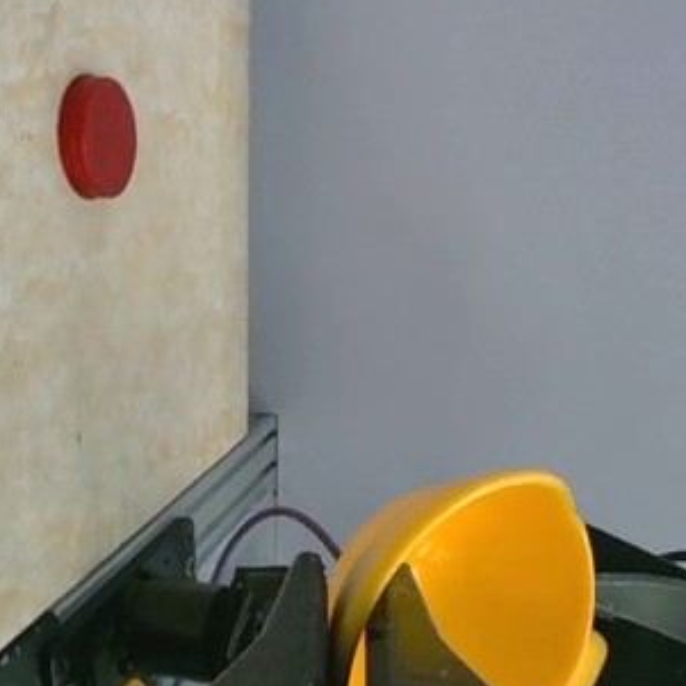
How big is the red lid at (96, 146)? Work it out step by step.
Physical size ≈ 6.3 cm
Endpoints: (96, 74), (96, 199)
Size in pixels = 199 − 74 = 125 px
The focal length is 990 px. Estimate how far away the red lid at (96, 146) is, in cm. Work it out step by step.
Distance = focal length × physical size / size in pixels = 990 × 6.3 / 125 = 49.9 cm
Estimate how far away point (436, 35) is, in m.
0.765
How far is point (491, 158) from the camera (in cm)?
78.3
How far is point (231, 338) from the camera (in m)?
0.775
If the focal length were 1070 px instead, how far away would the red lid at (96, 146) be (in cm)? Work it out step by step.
Distance = focal length × physical size / size in pixels = 1070 × 6.3 / 125 = 53.9 cm
